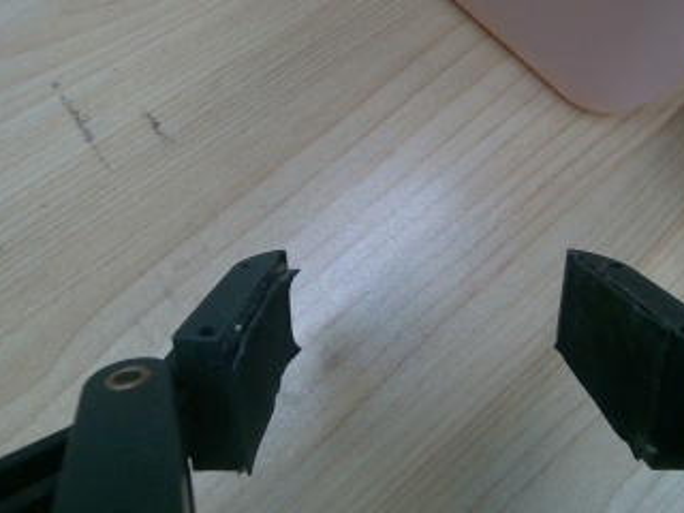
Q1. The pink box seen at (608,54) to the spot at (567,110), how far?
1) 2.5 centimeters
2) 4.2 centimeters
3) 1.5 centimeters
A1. 1)

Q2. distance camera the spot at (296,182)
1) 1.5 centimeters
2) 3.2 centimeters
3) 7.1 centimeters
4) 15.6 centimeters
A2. 4)

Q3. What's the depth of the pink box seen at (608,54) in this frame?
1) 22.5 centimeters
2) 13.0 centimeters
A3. 2)

